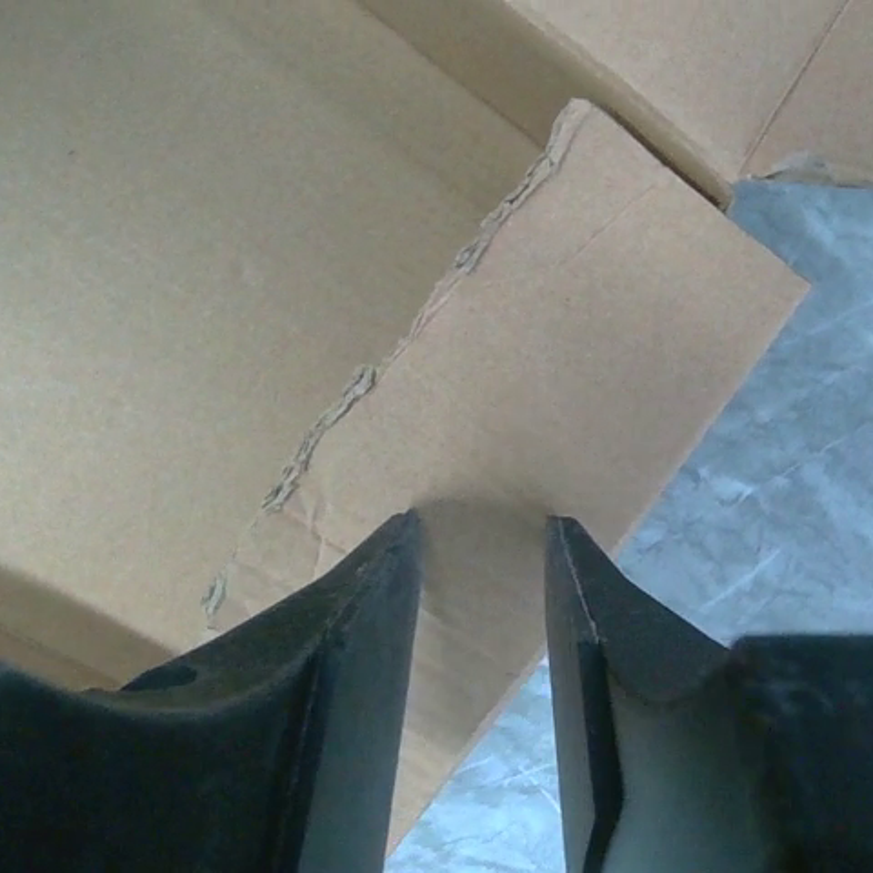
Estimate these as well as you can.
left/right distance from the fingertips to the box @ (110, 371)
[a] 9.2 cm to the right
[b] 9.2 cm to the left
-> [b] 9.2 cm to the left
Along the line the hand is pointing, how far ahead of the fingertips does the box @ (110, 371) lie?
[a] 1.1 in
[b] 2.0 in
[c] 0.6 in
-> [b] 2.0 in
